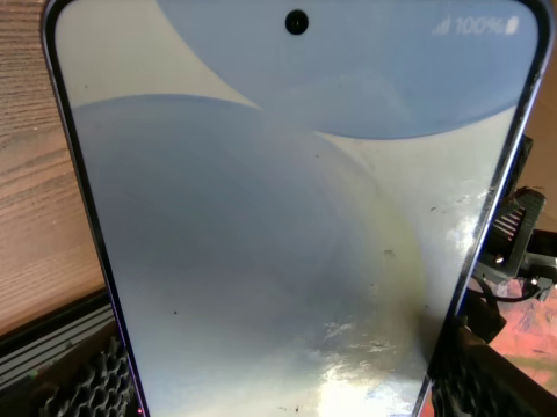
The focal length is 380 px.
Relative to the camera, the surface at <435, 373> sits at a depth of 91 mm.
The distance between the lens and the surface at <282, 108> is 64 mm.
From the lens, the surface at <435, 87> is about 62 mm away.
From where the picture was taken, the surface at <182, 331> is about 85 mm away.
The actual distance between the surface at <182, 255> and the surface at <435, 373> is close to 66 mm.
From where the picture was taken, the surface at <166, 271> is about 78 mm away.
The camera depth at the surface at <428, 244> is 75 mm.
Along the camera's viewing axis, the surface at <182, 255> is 76 mm out.
